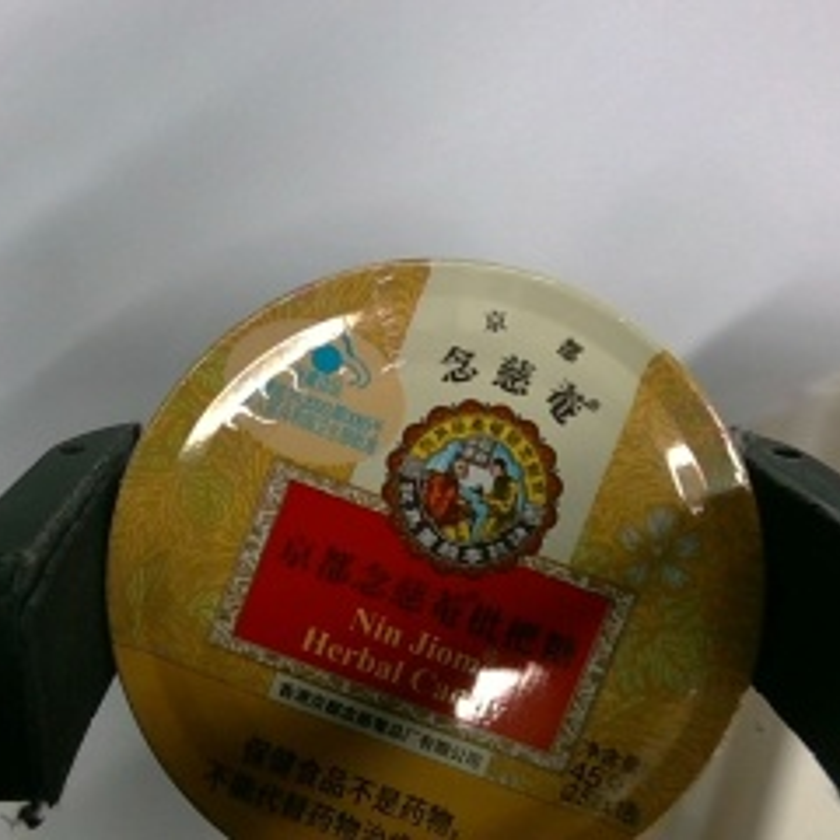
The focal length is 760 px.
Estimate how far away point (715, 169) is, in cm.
13.5
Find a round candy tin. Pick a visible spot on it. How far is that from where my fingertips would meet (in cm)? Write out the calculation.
Where the fingertips would meet: at (415, 470), depth ≈ 11.4 cm
Round candy tin: at (435, 572), depth ≈ 6.8 cm
Forward = object depth − fingertip depth = 6.8 − 11.4 = -4.6 cm
Right of the fingertips ≈ -0.2 cm
Down from the fingertips ≈ 0.6 cm
Total distance = √(forward² + right² + down²) = √((-4.6)² + (-0.2)² + 0.6²) = 4.6 cm
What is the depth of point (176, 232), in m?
0.131
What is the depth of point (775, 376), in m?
0.137
